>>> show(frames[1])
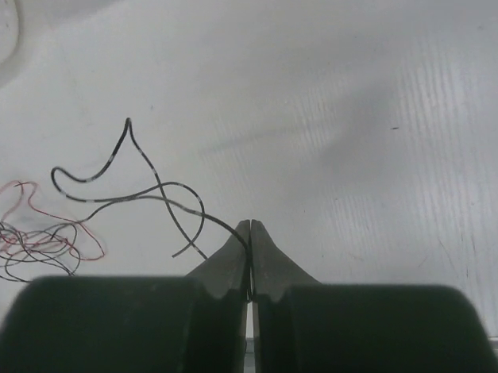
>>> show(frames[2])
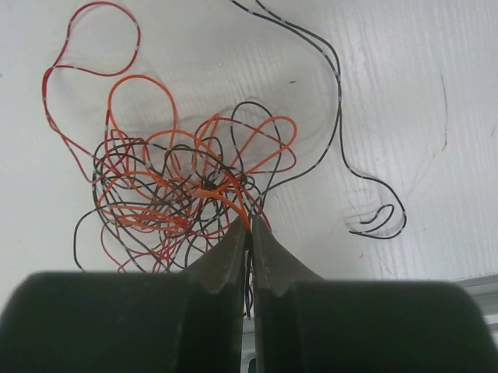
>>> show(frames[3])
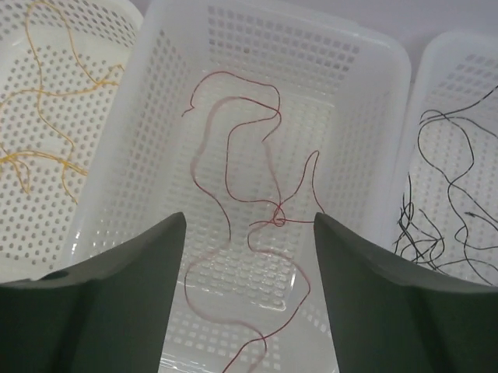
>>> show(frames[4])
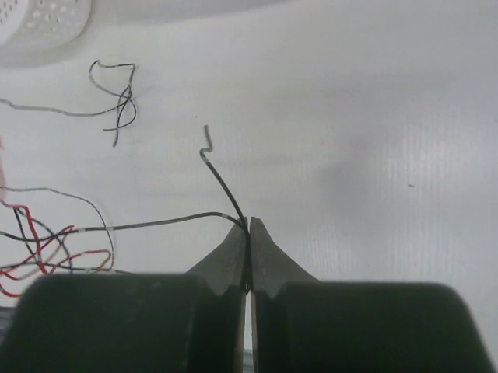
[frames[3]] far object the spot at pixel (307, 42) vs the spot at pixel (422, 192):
the spot at pixel (422, 192)
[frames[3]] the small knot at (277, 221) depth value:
0.37 m
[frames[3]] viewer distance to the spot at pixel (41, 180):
0.37 m
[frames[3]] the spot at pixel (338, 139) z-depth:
0.37 m
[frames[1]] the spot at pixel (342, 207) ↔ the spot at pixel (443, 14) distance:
0.16 m
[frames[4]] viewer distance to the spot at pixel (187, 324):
0.03 m
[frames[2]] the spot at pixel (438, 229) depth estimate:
0.24 m
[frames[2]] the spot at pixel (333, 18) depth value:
0.20 m
